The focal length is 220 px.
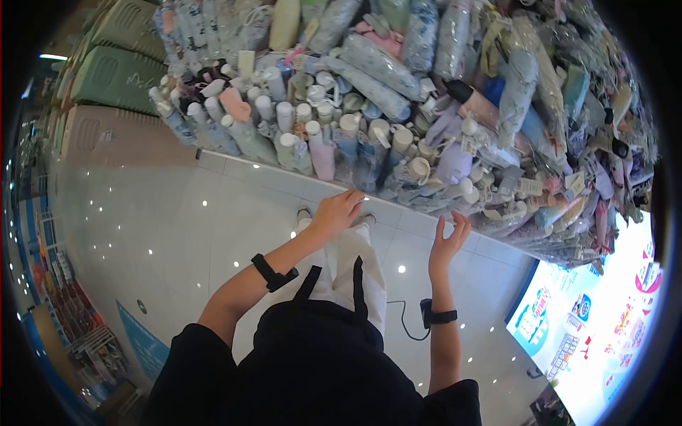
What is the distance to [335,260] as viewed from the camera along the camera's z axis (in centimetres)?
107.9

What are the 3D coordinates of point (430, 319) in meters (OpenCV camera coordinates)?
(0.207, 0.230, 0.405)

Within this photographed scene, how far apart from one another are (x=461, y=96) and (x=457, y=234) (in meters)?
0.268

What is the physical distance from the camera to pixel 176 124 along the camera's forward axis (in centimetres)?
53.9

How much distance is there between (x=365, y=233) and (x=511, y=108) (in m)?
1.069

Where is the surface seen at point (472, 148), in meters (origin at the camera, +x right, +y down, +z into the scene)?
(0.245, -0.117, 0.322)

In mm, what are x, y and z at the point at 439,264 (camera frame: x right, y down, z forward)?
(212, 102, 401)

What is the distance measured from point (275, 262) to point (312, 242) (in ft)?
0.252

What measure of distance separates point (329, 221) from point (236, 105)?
32.7cm

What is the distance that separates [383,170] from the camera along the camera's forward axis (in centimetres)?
54.5

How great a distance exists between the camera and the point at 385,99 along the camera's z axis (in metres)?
0.346

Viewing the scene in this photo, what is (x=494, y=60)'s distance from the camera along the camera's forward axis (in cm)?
26.0

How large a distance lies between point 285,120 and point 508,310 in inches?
88.31

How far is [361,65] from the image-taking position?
30.5 cm

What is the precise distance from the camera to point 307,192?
4.454 feet

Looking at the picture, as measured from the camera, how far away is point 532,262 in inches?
47.61

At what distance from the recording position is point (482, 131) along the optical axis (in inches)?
12.38

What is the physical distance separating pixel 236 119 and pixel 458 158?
0.474 metres
